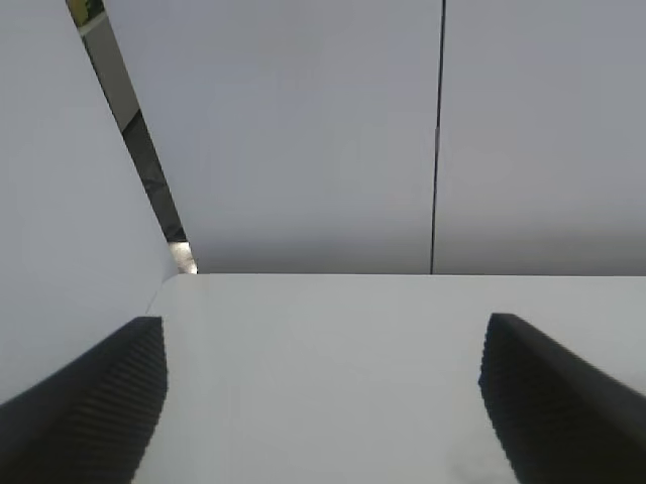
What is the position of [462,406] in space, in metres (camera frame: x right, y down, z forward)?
(0.147, 0.195, 0.568)

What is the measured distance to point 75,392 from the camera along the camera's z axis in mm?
84

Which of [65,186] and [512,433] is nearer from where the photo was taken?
[512,433]

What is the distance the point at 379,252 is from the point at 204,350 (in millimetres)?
305

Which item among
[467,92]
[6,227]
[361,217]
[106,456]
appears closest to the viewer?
[106,456]

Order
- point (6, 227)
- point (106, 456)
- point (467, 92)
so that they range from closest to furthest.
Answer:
point (106, 456) → point (6, 227) → point (467, 92)

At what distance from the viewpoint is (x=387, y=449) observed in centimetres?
54.2

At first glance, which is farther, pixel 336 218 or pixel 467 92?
pixel 336 218

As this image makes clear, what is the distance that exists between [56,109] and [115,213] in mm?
154

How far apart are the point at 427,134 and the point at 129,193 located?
15.74 inches

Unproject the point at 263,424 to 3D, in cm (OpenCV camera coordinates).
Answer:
(-7.2, 21.6, 57.3)

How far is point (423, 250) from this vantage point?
0.796 m

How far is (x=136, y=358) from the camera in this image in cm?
10.4

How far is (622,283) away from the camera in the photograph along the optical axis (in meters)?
0.667

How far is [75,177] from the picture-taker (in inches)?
22.57

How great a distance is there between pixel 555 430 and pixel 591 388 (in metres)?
0.011

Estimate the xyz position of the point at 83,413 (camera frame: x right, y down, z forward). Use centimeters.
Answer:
(-4.0, 3.0, 8.4)

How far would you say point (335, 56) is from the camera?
0.591 meters

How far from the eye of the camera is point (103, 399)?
0.300 feet

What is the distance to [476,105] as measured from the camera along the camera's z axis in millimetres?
619

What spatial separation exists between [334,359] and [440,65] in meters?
0.368

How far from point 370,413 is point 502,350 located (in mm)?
494

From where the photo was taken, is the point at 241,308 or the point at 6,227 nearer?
the point at 6,227
